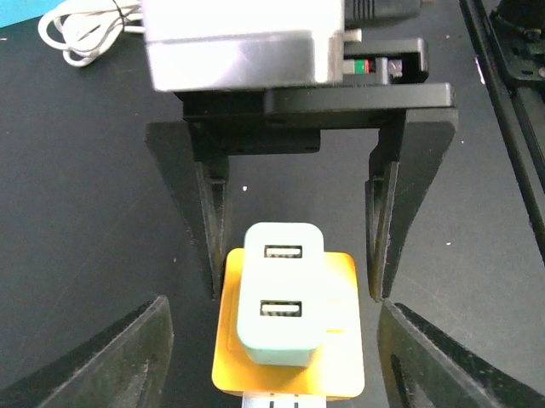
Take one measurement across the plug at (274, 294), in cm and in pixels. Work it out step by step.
Actual span: about 2.6 cm
Edges: (239, 294), (324, 294)
Span in the image = 324 - 239 = 85 px
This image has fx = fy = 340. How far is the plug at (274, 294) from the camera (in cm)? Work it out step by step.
Depth = focal length * actual span / span in the image = 340 * 2.6 / 85 = 10.4 cm
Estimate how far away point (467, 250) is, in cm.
24.2
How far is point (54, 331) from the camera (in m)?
0.220
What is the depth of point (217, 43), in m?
0.068
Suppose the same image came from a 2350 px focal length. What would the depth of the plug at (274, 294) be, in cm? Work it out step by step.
Depth = focal length * actual span / span in the image = 2350 * 2.6 / 85 = 71.9 cm
